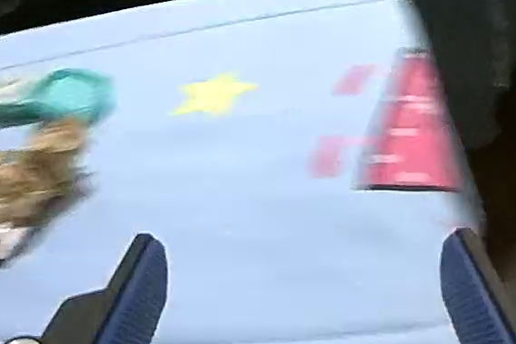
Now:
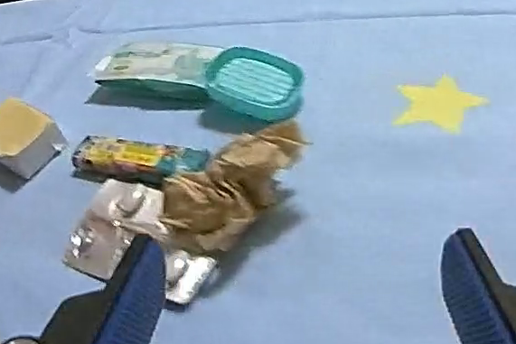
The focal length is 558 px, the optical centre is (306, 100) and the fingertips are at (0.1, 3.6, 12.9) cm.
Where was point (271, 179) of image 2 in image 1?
[69, 164]
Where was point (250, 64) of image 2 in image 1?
[70, 81]
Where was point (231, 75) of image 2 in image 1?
[56, 91]
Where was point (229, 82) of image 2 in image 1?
[54, 97]
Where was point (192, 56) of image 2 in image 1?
[33, 81]
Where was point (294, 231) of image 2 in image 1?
[85, 202]
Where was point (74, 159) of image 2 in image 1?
out of view
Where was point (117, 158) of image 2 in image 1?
out of view
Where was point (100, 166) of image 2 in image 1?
out of view
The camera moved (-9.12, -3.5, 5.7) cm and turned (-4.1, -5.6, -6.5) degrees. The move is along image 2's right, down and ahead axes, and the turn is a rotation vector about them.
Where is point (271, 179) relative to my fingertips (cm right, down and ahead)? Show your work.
Same point in image 1: (69, 164)
Lens distortion: too large to triangulate
Estimated depth ≈ 23.9 cm
Right of the camera = (x − centre x) × depth ÷ focal length = (271 − 306) × 23.9 ÷ 558 = -1.5 cm
Down from the camera = (y − centre y) × depth ÷ focal length = (179 − 100) × 23.9 ÷ 558 = 3.4 cm
Offset = (right, down, depth) − fingertips = (-1.5, 3.4, 23.9) − (0.1, 3.6, 12.9) = (-1.6, -0.2, 11.0) cm
Between the fingers? no
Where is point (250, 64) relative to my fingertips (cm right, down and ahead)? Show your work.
Same point in image 1: (70, 81)
Lens distortion: too large to triangulate
Estimated depth ≈ 31.7 cm
Right of the camera = (x − centre x) × depth ÷ focal length = (250 − 306) × 31.7 ÷ 558 = -3.2 cm
Down from the camera = (y − centre y) × depth ÷ focal length = (64 − 100) × 31.7 ÷ 558 = -2.0 cm
Offset = (right, down, depth) − fingertips = (-3.2, -2.0, 31.7) − (0.1, 3.6, 12.9) = (-3.3, -5.6, 18.8) cm
Between the fingers? no
